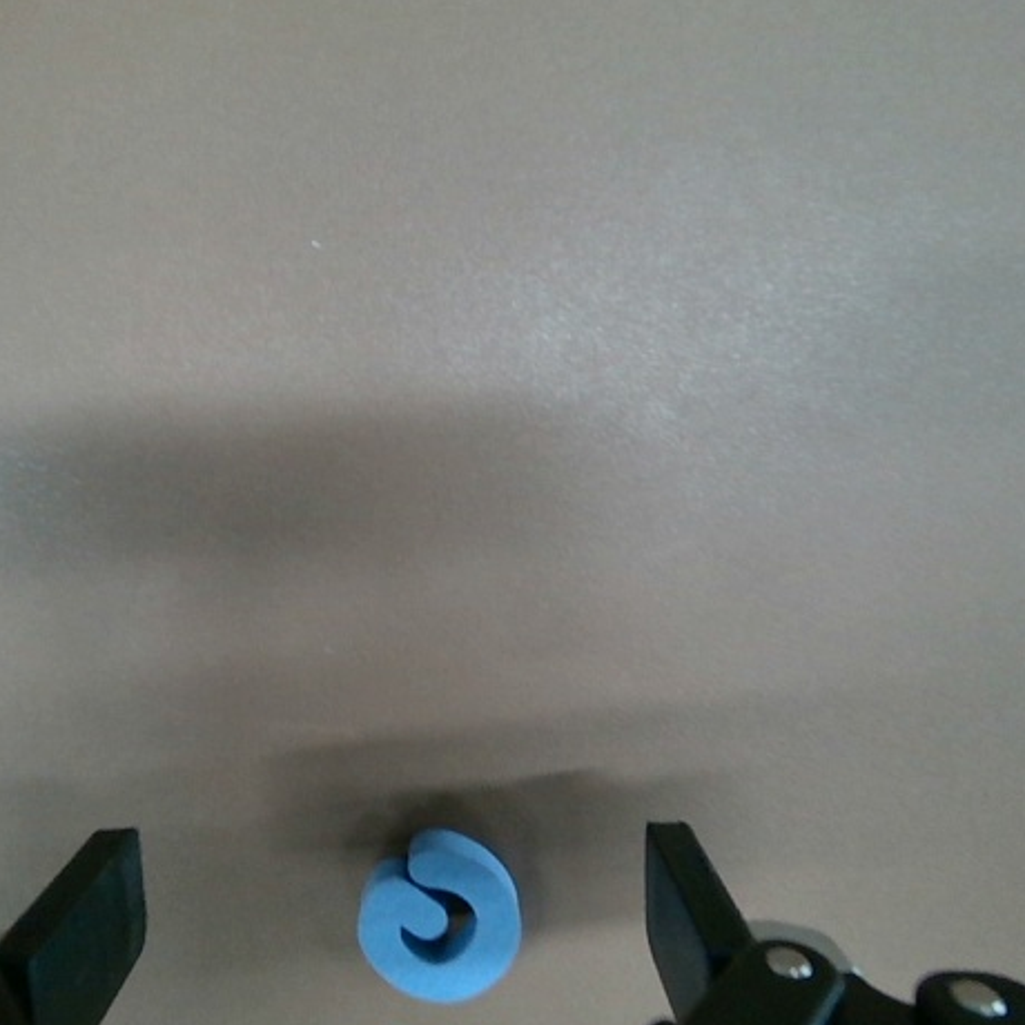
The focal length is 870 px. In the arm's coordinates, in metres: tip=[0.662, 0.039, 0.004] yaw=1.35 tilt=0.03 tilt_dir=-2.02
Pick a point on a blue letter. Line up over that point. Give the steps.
Blue letter: pixel (440, 916)
Going straight down, the gripper lands at: (397, 820)
Gap right in the image ≈ 0.009 m
Gap up in the image ≈ -0.017 m
Image right, in the arm's axes = (cos(yaw), sin(yaw)) = (cos(1.35), sin(1.35)) = (0.219, 0.976)
Image up, in the arm's axes = (-sin(yaw), cos(yaw)) = (-0.976, 0.219)
Move = gap right × image right + gap up × image up = 0.009 × (0.219, 0.976) + (-0.017) × (-0.976, 0.219) = (0.019, 0.005) m
New position = tip + move = (0.662, 0.039) + (0.019, 0.005) = (0.681, 0.044) m
Distance to move = √(0.019² + 0.005²) = 0.01965 m
Lined up to begin with (within 0.02 m)? 0.01965 < 0.02, so yes
